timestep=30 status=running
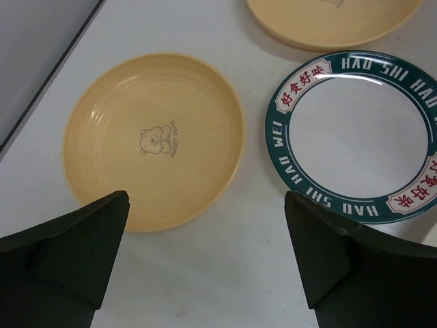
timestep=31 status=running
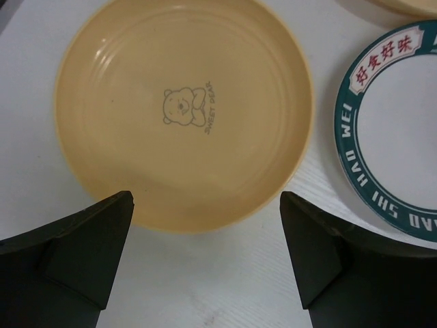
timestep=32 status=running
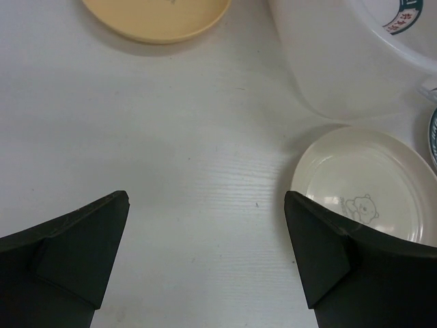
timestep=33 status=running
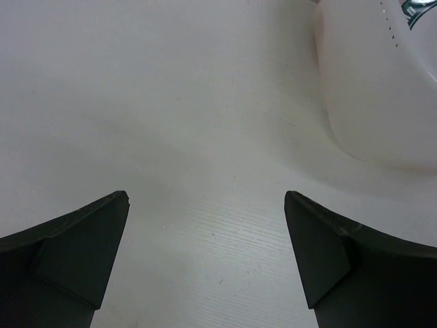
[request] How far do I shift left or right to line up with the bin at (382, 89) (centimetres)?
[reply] Right by 17.7 cm
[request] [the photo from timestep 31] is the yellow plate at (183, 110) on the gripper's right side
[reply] No
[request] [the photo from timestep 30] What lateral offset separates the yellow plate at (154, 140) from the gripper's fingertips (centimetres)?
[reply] Left by 6.7 cm
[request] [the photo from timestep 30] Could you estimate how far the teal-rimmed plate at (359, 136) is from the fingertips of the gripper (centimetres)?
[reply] About 19.6 cm
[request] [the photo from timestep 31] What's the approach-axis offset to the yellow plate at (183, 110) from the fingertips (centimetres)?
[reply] About 9.9 cm
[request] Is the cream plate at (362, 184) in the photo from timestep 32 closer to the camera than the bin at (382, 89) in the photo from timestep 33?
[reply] No
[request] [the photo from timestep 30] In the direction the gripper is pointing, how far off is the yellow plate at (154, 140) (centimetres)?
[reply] About 13.2 cm
